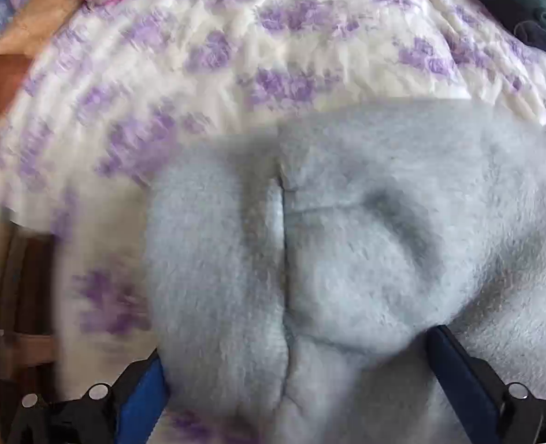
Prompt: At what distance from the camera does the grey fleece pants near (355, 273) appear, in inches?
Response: It's roughly 3.2 in from the lens.

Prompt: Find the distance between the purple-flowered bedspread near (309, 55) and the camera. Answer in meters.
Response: Approximately 0.164 m.

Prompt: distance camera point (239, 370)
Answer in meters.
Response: It's 0.080 m away.

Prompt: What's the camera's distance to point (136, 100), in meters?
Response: It's roughly 0.173 m from the lens.

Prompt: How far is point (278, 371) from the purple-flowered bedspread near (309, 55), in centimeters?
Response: Just about 18.0 cm.

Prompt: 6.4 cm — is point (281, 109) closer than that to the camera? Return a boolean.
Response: false

